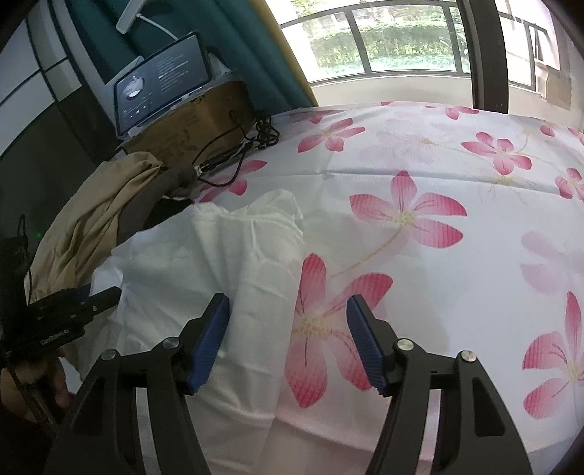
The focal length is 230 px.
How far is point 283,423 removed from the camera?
108 mm

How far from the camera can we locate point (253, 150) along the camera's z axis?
37.3 cm

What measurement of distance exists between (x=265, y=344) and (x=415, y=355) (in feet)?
0.24

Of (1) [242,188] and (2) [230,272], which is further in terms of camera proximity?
(1) [242,188]

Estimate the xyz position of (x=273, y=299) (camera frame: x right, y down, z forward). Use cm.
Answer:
(-1.0, 3.3, 11.9)

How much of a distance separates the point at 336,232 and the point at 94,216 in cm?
31.0

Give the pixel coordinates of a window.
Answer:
(384, 32)

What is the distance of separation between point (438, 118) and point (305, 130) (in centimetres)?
22.6

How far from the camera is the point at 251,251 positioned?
13.0 centimetres

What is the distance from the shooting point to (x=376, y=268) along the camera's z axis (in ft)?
0.53

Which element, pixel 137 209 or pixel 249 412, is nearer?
pixel 249 412

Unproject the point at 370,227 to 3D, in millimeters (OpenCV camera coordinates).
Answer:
(67, -9, 188)

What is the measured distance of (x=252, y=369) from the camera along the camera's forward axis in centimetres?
10.2

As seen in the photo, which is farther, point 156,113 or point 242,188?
point 156,113

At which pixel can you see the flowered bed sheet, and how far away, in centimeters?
(457,262), 13.7 centimeters

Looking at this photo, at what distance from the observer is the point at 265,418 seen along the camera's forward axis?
93 mm

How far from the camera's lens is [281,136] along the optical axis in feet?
1.24

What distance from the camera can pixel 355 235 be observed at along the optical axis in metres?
0.19

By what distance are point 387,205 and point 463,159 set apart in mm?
125
